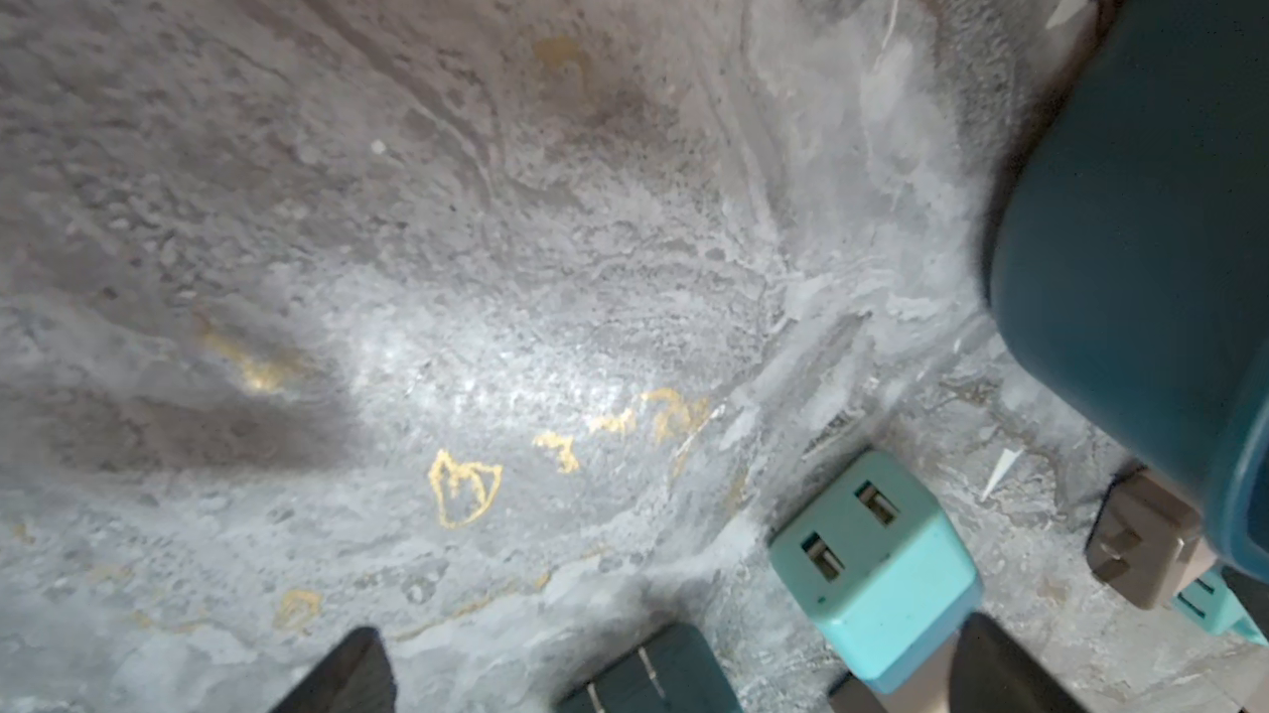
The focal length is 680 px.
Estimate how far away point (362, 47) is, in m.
0.090
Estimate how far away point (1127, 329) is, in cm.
12.4
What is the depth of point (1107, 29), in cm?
15.3
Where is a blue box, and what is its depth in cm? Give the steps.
Location: (872, 562)
Opposite edges: (818, 629), (942, 512)
Span in the image = √((942 - 818)² + (629 - 512)²) = 170 px
Physical span ≈ 3.8 cm
Distance = focal length · physical span / span in the image = 680 · 3.8 / 170 = 15.2 cm
